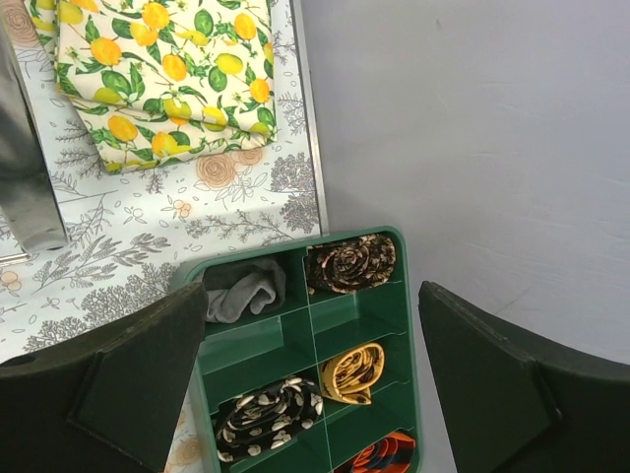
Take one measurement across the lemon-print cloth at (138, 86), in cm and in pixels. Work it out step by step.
True size ≈ 17.7 cm
Endpoints: (58, 86), (272, 86)
Size in pixels = 272 − 58 = 214 px
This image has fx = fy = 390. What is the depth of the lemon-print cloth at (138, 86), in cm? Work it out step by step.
Depth = focal length × true size / size in pixels = 390 × 17.7 / 214 = 32.3 cm
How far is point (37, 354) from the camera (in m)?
0.080
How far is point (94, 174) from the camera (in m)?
0.324
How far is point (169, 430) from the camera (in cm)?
11.2
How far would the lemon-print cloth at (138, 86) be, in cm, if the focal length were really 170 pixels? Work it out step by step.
Depth = focal length × true size / size in pixels = 170 × 17.7 / 214 = 14.1 cm
